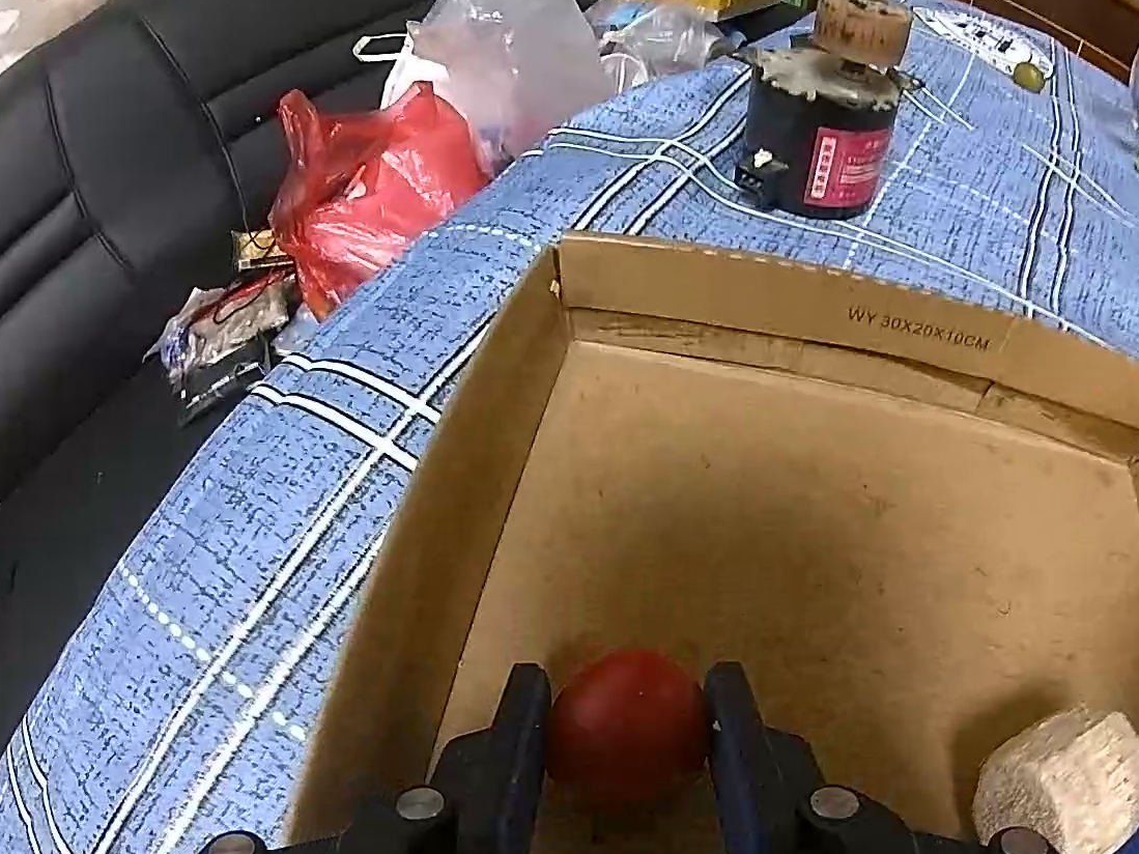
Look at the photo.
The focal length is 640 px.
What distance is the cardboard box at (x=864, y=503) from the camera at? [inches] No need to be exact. 6
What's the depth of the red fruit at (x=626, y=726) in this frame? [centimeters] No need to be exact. 10
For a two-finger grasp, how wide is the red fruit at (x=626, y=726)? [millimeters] 30
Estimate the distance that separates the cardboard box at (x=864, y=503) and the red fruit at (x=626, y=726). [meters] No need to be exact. 0.09
